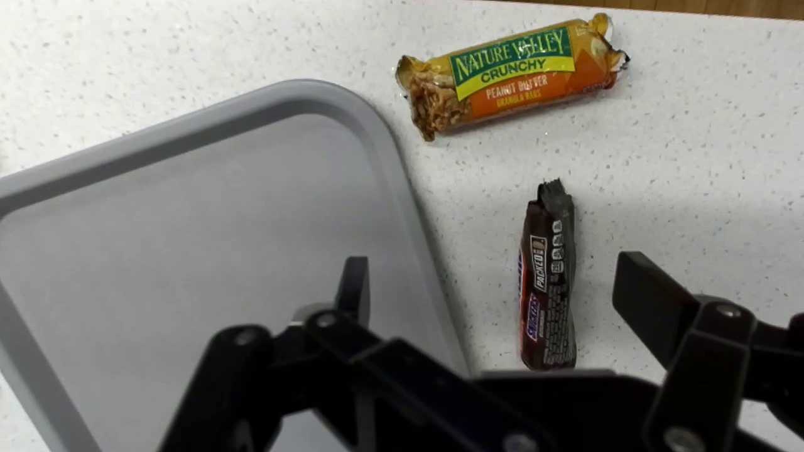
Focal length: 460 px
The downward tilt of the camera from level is 74 degrees.
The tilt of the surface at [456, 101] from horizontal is 6 degrees.
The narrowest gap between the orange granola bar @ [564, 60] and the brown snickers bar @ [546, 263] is 4.7 cm.
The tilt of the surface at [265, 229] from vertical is 90 degrees.
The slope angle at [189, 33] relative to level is 0 degrees.
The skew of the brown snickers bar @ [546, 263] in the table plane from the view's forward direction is 7 degrees.
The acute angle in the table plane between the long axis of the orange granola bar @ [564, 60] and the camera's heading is 71 degrees.
